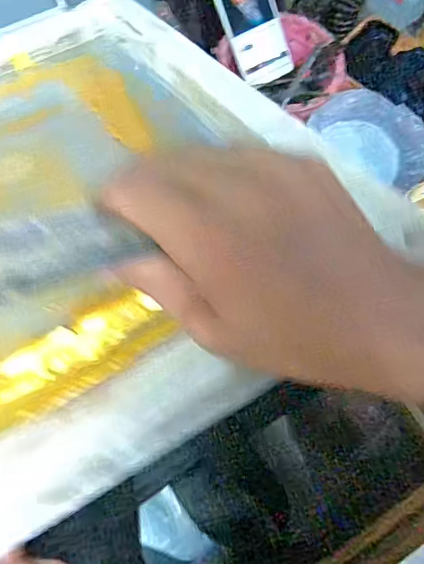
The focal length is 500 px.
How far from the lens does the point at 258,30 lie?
60.3 cm

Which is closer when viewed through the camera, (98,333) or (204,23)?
(98,333)

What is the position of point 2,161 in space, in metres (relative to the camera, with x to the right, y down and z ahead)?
(-0.180, -0.103, 0.409)

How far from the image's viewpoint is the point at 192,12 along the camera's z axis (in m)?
0.621

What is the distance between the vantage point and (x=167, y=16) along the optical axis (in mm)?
564

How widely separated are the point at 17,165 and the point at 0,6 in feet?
1.006

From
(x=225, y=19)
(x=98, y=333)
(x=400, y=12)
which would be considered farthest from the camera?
(x=400, y=12)

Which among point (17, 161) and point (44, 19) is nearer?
point (17, 161)

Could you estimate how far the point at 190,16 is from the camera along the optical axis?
623mm

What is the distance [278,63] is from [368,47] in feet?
0.744

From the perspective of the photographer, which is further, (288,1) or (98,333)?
(288,1)

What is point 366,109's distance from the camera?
2.209 ft

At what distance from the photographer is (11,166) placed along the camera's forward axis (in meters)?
0.403

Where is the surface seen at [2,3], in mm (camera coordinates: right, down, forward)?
(-259, -344, 561)

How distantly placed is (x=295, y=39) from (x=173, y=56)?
0.288m

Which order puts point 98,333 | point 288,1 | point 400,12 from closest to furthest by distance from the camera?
point 98,333 < point 288,1 < point 400,12

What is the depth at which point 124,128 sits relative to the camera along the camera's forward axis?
1.350 ft

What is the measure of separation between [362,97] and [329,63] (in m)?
0.089

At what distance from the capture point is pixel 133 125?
1.364ft

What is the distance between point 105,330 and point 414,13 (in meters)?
0.716

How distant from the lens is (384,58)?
2.490 ft

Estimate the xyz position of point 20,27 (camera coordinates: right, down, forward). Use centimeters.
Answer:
(-20.5, -27.2, 49.1)

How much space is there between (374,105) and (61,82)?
422mm
